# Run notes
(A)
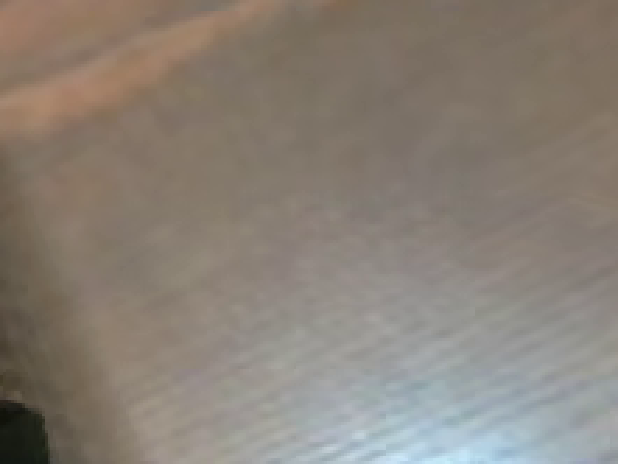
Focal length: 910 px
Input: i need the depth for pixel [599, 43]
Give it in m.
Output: 0.260 m
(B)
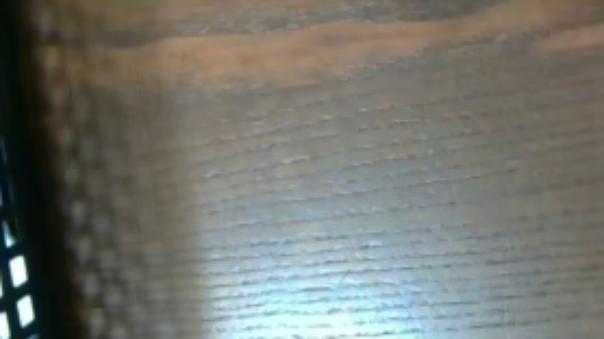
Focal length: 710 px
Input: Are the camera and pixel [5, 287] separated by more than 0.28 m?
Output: no
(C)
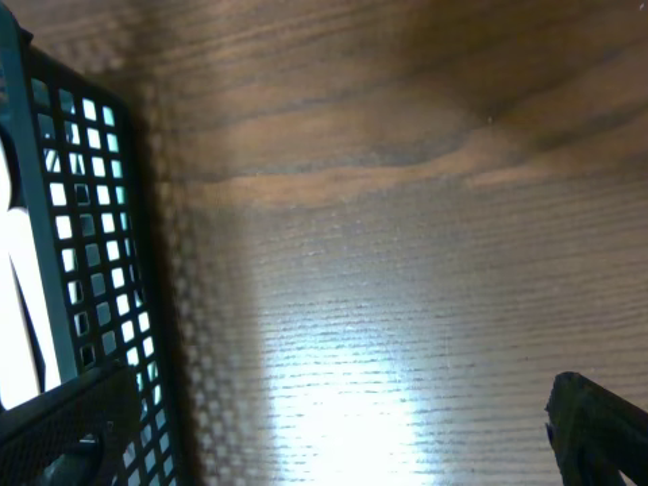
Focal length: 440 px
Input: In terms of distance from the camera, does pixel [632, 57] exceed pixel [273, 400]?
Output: no
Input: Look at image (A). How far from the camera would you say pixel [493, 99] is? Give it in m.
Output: 0.270 m
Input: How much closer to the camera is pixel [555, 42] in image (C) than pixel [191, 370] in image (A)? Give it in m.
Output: 0.131 m
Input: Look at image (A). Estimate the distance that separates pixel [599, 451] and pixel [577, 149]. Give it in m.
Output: 0.093 m
